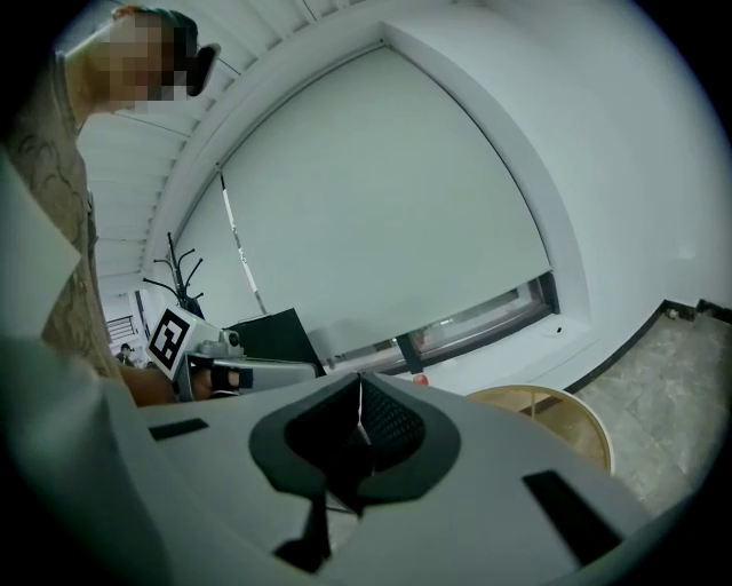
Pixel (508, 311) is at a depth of ninety-one centimetres.
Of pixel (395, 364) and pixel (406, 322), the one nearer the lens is pixel (406, 322).
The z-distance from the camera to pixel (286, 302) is one hundred five centimetres.
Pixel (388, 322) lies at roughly eighty-seven centimetres from the camera.
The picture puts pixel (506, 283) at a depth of sixty-nine centimetres.
